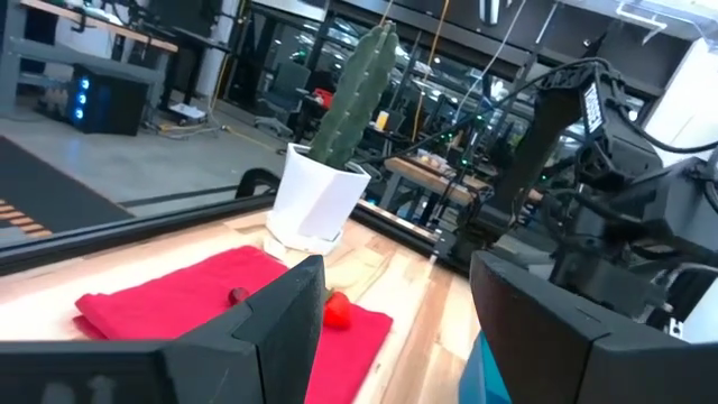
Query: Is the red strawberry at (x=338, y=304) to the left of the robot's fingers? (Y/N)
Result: Y
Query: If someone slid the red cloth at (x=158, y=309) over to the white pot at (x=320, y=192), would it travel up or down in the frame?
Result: Up
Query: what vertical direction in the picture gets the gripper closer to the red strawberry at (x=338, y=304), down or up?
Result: Down
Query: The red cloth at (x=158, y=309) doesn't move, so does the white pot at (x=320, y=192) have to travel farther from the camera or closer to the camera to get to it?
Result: Closer
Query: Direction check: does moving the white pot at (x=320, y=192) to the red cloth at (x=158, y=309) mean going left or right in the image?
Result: Left
